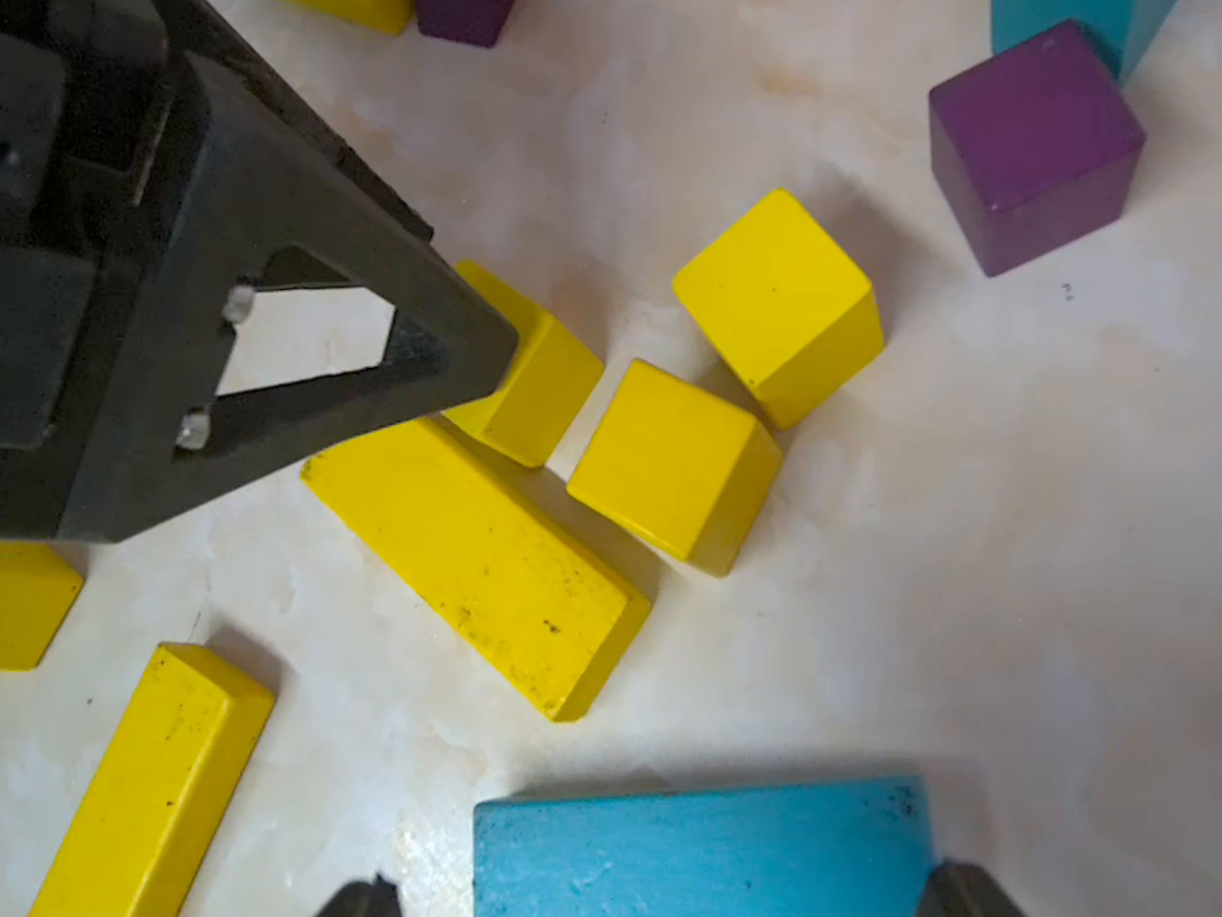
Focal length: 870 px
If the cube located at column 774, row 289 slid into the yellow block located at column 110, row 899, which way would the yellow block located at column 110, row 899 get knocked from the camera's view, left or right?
Left
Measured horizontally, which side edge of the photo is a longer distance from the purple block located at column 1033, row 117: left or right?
Left
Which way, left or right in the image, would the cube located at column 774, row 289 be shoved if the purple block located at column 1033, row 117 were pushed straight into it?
Left
